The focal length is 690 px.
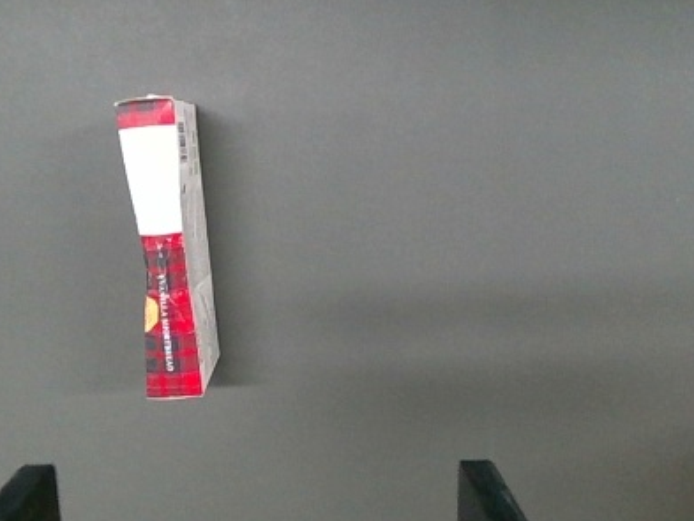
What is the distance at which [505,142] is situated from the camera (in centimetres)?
52.7

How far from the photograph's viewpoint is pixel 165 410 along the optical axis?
1.882 feet

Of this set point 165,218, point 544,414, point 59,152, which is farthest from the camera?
point 544,414

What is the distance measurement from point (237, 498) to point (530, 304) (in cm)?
29.1

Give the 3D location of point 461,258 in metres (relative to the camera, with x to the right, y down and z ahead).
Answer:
(0.089, -0.002, 0.544)

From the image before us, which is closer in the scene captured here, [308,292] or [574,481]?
[308,292]

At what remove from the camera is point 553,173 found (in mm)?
534

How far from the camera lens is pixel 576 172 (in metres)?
0.535

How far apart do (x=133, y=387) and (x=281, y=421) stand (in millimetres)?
126

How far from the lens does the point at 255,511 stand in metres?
0.579

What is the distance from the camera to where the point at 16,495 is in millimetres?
122

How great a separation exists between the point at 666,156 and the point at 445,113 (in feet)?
0.568

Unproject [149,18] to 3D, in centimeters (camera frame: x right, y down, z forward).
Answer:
(-14.6, -17.8, 49.2)

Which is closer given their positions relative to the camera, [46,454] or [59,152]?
[59,152]

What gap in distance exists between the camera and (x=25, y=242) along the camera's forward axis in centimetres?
51.8

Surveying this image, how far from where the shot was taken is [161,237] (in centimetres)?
46.5

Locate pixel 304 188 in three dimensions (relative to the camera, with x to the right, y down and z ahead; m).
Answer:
(-0.033, -0.056, 0.524)

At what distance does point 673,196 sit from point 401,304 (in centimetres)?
22.5

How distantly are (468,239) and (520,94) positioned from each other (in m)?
0.115

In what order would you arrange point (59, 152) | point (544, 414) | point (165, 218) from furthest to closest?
point (544, 414), point (59, 152), point (165, 218)

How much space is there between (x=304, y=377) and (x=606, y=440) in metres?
0.257

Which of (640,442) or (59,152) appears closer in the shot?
(59,152)

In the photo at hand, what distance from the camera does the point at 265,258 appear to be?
0.533m
